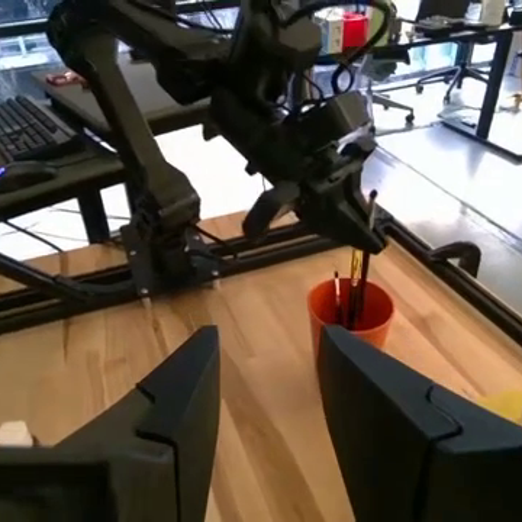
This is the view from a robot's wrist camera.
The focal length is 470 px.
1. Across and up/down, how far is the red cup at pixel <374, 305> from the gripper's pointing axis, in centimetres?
right by 14.1 centimetres; down by 16.5 centimetres
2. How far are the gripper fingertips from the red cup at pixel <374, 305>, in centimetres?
41.7 centimetres
